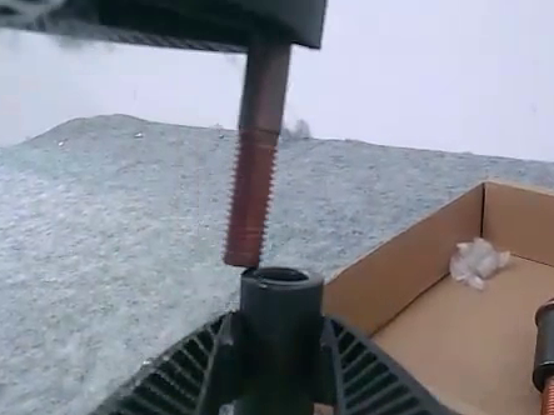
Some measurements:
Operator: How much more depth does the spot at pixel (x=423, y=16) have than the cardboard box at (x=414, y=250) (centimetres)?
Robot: The spot at pixel (x=423, y=16) is 13.9 centimetres farther back.
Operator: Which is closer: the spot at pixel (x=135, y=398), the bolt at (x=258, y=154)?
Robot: The spot at pixel (x=135, y=398) is nearer the lens.
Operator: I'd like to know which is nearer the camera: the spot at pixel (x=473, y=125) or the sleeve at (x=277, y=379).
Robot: The sleeve at (x=277, y=379) is the nearer one.
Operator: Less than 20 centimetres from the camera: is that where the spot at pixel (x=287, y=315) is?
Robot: yes
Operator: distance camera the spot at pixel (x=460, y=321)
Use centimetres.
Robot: 25.1 centimetres.
